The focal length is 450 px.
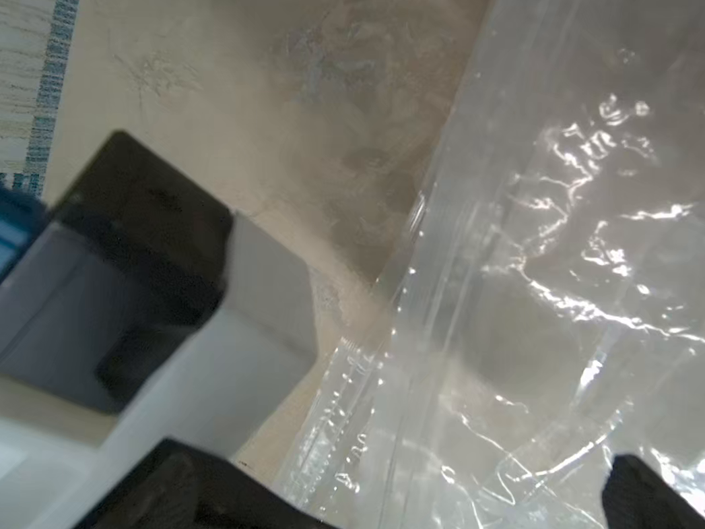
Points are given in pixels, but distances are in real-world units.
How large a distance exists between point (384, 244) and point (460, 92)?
0.079m

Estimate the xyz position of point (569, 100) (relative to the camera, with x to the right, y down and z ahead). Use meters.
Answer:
(0.088, -0.061, 0.169)

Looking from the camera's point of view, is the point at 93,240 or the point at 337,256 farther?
the point at 337,256

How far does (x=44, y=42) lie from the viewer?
442 mm

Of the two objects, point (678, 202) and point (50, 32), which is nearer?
point (678, 202)

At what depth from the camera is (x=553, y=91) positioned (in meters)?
0.173

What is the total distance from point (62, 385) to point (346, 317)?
0.590 feet

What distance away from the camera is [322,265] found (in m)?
0.258

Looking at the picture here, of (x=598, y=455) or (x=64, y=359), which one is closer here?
(x=64, y=359)

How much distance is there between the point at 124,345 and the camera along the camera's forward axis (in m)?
0.075

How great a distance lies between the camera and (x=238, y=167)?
0.950 ft

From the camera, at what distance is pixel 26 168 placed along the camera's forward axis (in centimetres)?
50.2

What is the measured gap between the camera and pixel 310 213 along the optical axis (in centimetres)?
25.9

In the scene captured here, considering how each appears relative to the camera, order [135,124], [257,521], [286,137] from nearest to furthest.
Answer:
[257,521] → [286,137] → [135,124]

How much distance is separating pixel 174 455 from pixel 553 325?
0.492 feet

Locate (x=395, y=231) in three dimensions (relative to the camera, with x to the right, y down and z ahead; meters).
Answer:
(0.023, -0.016, 0.226)

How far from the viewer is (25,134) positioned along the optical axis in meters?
0.482

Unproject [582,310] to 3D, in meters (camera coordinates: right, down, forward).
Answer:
(0.094, 0.017, 0.177)

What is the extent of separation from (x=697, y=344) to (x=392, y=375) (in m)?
0.136

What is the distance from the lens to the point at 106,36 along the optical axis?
0.363 metres

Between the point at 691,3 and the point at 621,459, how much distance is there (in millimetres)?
147

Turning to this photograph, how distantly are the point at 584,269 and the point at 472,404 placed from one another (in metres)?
0.079

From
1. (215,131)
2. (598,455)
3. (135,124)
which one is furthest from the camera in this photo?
(135,124)
